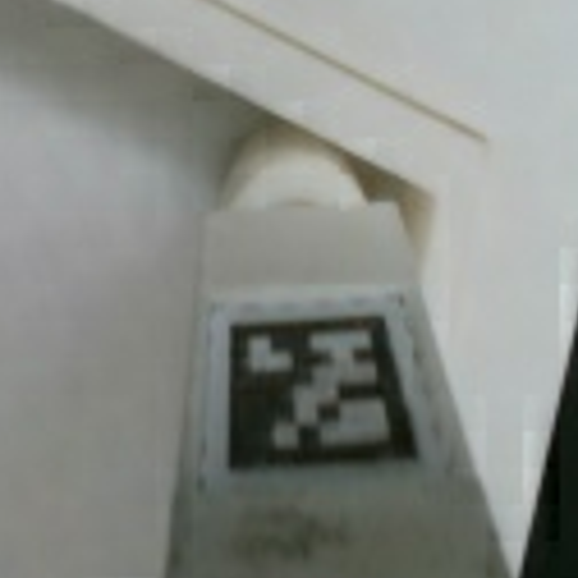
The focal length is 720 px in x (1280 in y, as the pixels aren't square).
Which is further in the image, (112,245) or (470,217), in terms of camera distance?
(112,245)

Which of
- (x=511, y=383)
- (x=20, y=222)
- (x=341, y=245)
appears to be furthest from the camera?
(x=20, y=222)

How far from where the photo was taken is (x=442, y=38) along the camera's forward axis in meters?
0.118

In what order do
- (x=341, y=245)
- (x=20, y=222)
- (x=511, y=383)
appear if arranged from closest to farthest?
1. (x=341, y=245)
2. (x=511, y=383)
3. (x=20, y=222)

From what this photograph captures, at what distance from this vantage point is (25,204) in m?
0.147

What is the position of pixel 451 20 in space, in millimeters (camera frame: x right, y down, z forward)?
(26, -24, 118)

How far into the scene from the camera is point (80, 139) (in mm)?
145

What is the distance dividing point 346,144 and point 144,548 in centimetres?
7.2

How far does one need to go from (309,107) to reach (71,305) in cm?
6.1

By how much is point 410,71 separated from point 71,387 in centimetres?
8.1

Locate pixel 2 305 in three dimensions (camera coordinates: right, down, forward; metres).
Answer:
(-0.060, 0.002, 0.150)

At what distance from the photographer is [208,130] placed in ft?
0.476

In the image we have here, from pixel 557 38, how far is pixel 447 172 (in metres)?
0.021

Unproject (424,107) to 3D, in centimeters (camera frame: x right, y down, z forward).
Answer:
(2.2, -1.7, 12.0)

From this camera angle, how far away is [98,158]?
0.478ft

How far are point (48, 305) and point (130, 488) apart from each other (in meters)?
0.028

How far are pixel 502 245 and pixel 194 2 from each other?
56 millimetres

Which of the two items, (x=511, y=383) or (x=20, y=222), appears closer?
(x=511, y=383)

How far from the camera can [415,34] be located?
0.118 metres

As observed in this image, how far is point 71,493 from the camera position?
157mm

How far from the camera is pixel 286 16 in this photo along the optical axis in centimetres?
11.7

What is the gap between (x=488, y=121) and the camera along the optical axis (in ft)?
0.395

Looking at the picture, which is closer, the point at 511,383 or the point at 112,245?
the point at 511,383
